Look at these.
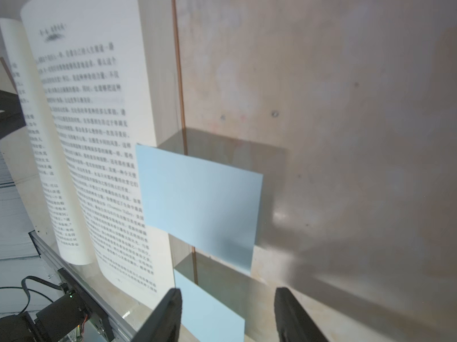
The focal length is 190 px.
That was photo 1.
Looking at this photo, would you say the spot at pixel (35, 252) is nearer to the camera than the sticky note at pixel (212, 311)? no
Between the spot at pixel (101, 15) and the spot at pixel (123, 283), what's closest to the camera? spot at pixel (101, 15)
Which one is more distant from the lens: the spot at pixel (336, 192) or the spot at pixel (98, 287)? spot at pixel (98, 287)
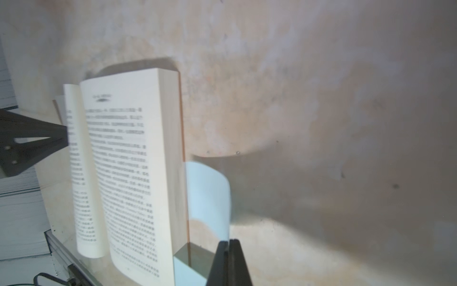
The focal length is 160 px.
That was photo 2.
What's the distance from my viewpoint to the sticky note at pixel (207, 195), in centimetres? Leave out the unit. 12.9
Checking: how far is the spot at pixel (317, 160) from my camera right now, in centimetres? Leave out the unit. 8.6
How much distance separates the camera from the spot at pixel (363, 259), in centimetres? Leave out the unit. 8.3
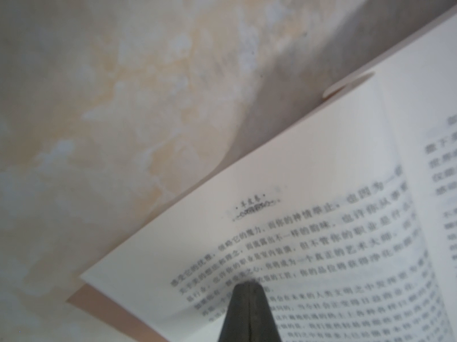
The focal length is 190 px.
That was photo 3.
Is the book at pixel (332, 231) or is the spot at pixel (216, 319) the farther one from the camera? spot at pixel (216, 319)
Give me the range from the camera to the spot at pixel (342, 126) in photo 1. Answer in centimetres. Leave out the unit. 6.6
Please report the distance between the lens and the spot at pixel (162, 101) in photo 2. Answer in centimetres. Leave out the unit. 11.9
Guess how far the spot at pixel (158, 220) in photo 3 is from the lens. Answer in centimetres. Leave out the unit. 7.9
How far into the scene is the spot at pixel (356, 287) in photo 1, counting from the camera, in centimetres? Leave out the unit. 7.9
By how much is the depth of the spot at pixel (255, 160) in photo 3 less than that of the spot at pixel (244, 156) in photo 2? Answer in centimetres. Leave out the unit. 3.6
